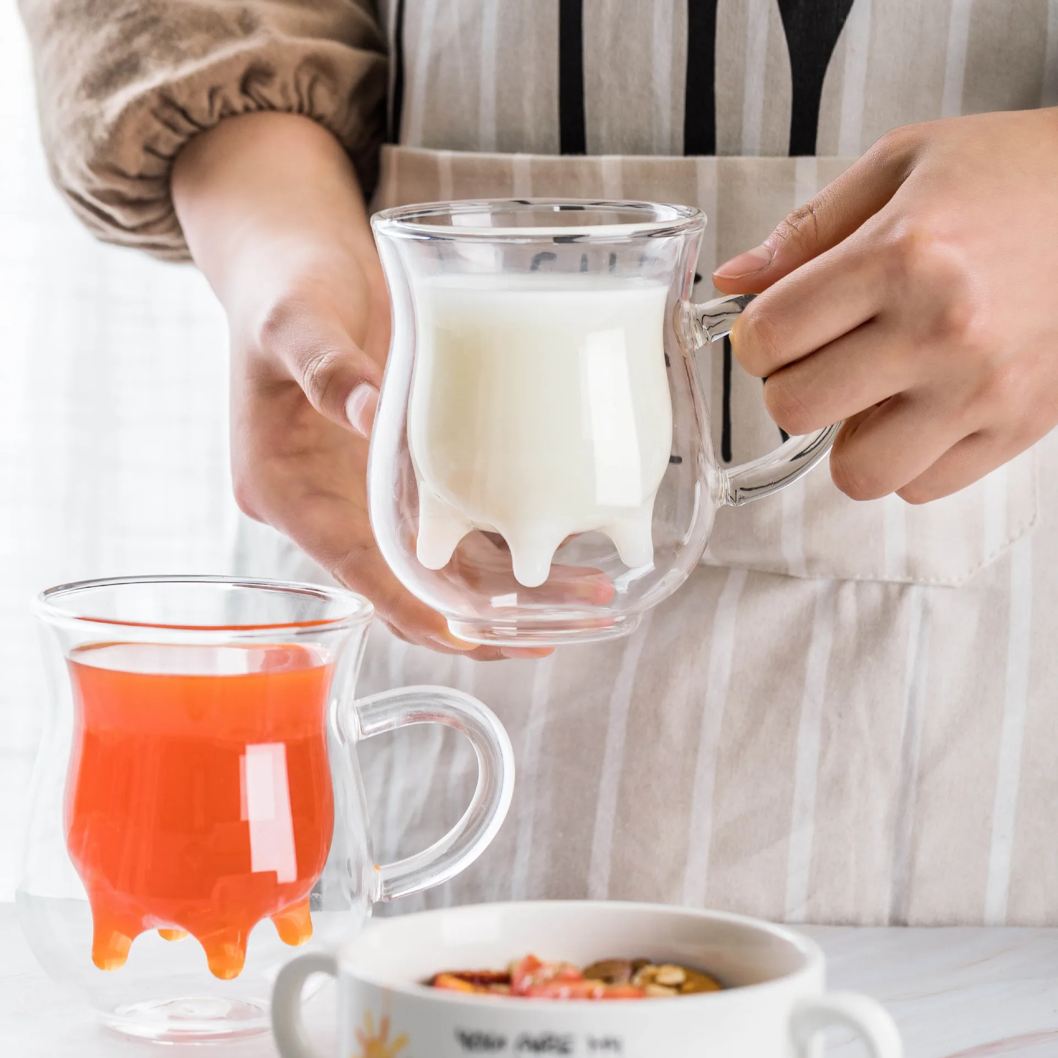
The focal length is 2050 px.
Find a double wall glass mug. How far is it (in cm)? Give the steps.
Position in the image: (216, 797)
Edge pixels: (106, 1021), (317, 589)
Size in pixels = sqrt((317 - 106)^2 + (1021 - 589)^2) = 481 px
True size ≈ 11.5 cm
Depth = focal length * true size / size in pixels = 2050 * 11.5 / 481 = 49.0 cm
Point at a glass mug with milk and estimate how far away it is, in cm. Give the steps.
Position in the image: (549, 416)
Edge pixels: (540, 200), (559, 644)
Size in pixels = sqrt((559 - 540)^2 + (644 - 200)^2) = 444 px
True size ≈ 10.7 cm
Depth = focal length * true size / size in pixels = 2050 * 10.7 / 444 = 49.4 cm
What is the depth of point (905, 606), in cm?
69.4
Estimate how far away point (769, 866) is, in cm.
71.3
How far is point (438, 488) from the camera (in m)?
0.50
